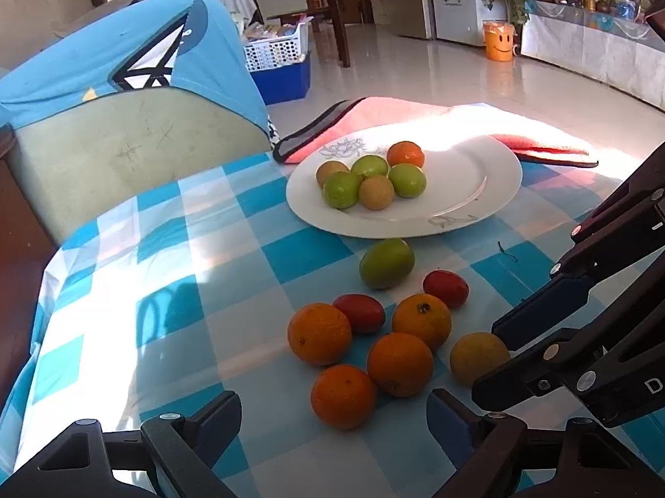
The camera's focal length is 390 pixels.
In this photo, of the red fruit at (448,286) and the white plate, the one closer to the camera is the red fruit.
Width-wise, the green fruit at (387,262) comes in at 1.4in.
The blue cover at (143,45) is at a depth of 12.4in.
In camera coordinates, the green fruit at (387,262) has a depth of 9.0in.
